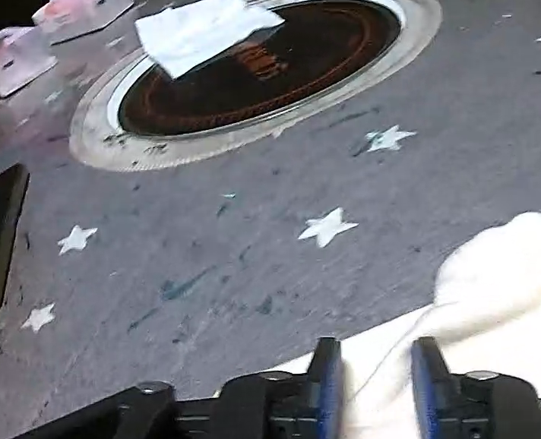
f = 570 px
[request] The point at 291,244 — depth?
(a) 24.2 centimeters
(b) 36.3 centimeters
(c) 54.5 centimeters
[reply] a
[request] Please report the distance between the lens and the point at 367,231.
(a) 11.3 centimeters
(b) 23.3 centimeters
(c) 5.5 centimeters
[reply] b
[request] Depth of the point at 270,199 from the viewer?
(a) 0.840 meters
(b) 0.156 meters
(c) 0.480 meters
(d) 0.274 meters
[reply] d
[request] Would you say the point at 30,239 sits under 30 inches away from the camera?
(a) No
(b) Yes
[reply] b
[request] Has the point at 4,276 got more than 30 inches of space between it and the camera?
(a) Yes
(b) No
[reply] b
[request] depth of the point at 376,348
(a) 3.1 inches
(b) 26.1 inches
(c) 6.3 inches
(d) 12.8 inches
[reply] c
